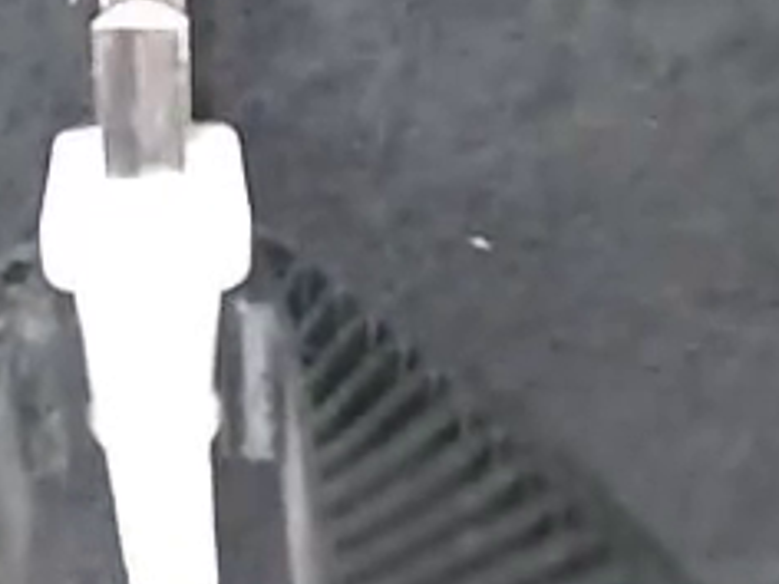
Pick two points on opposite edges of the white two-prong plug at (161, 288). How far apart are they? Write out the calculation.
Physical span: about 1.3 cm
Endpoints: (57, 288), (232, 288)
Span in the image = 232 - 57 = 175 px
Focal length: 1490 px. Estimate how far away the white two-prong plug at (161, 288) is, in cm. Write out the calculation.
Depth = focal length * physical span / span in the image = 1490 * 1.3 / 175 = 11.1 cm
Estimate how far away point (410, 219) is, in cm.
12.1
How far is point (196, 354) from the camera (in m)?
0.113
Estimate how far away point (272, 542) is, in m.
0.128
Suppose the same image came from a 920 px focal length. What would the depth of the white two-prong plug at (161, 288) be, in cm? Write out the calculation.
Depth = focal length * physical span / span in the image = 920 * 1.3 / 175 = 6.8 cm
